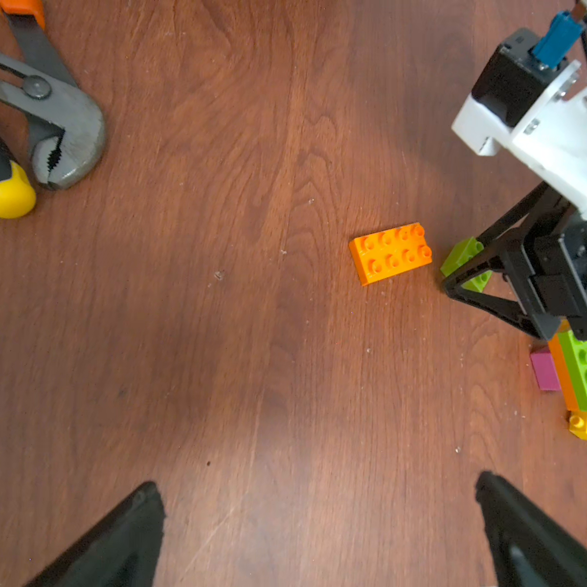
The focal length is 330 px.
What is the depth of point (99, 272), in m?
0.178
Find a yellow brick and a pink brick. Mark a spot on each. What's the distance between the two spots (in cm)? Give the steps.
Yellow brick: pixel (586, 425), depth ~ 29.9 cm
Pink brick: pixel (544, 371), depth ~ 29.8 cm
Offset across the image ~ 6.0 cm
Depth offset = 29.9 - 29.8 = 0.1 cm
Total distance = sqrt(offset across the image**2 + depth offset**2) = sqrt(6.0**2 + 0.1**2) = 6.0 cm
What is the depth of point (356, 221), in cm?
25.1
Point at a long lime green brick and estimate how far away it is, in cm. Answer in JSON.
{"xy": [586, 372], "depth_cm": 28.8}
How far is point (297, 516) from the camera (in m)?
0.199
